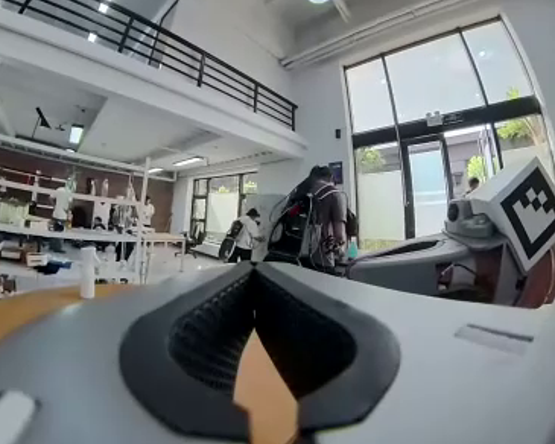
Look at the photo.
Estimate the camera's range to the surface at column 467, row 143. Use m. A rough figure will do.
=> 3.24 m
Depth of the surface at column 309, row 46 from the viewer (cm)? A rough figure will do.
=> 426 cm
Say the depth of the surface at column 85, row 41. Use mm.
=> 1393 mm
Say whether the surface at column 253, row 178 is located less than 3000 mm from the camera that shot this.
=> No
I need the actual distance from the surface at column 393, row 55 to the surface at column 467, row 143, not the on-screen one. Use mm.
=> 2327 mm
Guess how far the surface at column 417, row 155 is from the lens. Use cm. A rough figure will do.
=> 376 cm
